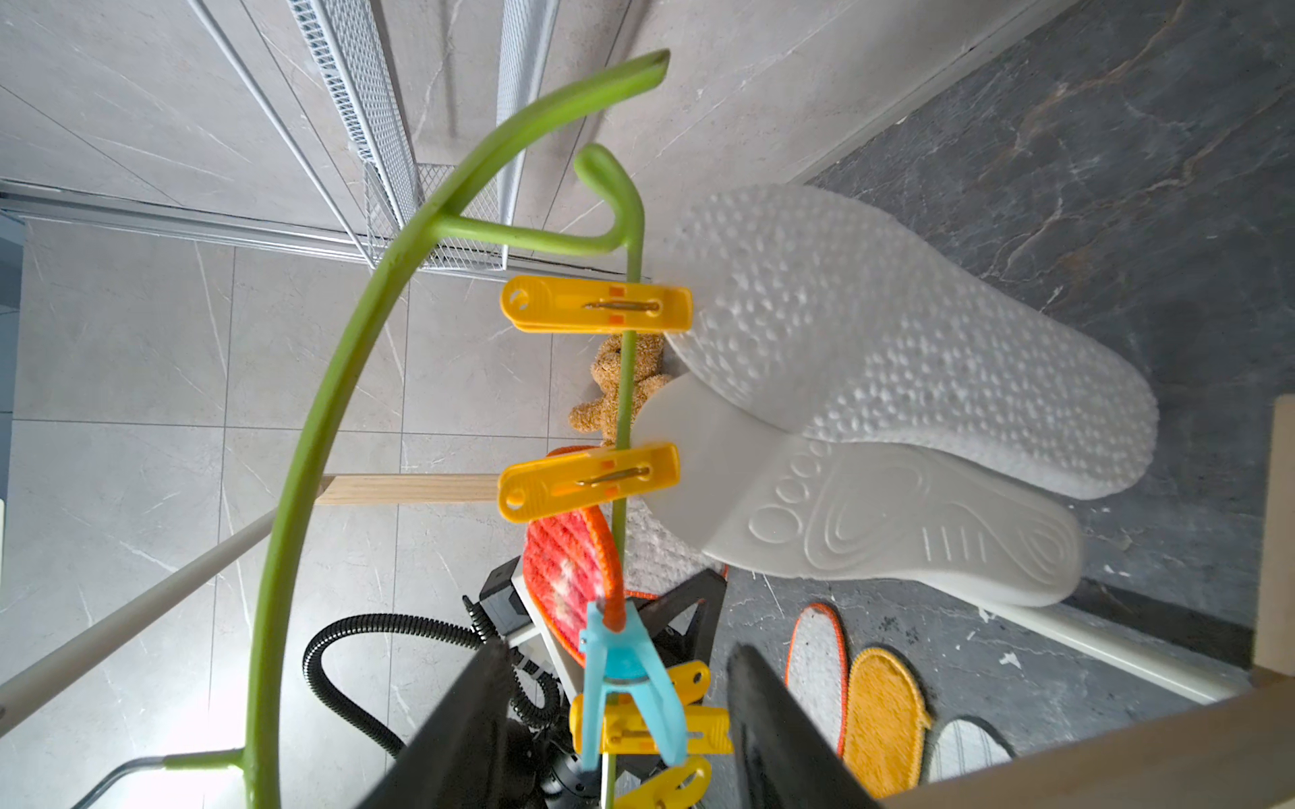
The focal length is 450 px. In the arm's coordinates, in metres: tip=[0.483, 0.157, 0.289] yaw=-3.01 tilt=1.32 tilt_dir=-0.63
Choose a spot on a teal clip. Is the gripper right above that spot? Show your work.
Teal clip: at (641, 675)
Going straight down, the gripper lands at: (1280, 614)
Offset right in the image ≈ -0.037 m
Offset up in the image ≈ -0.011 m
Image right, in the arm's axes = (cos(yaw), sin(yaw)) = (cos(-3.01), sin(-3.01)) = (-0.991, -0.131)
Image up, in the arm's axes = (-sin(yaw), cos(yaw)) = (0.131, -0.991)
Move = offset right × image right + offset up × image up = -0.037 × (-0.991, -0.131) + (-0.011) × (0.131, -0.991) = (0.035, 0.016) m
Goal = tip + move = (0.483, 0.157) + (0.035, 0.016) = (0.518, 0.173) m
Distance to move = √(0.035² + 0.016²) = 0.038 m
Lined up (within 0.02 m)? 0.038 ≥ 0.02, so no
